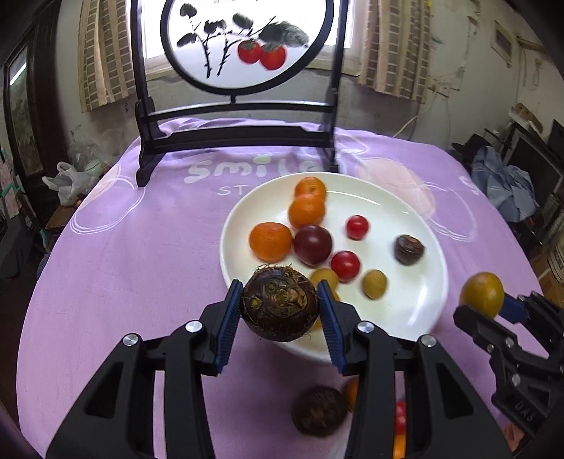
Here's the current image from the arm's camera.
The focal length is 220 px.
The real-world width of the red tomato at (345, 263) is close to 2.7 centimetres.
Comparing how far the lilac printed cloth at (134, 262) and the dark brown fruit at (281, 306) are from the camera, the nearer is the dark brown fruit.
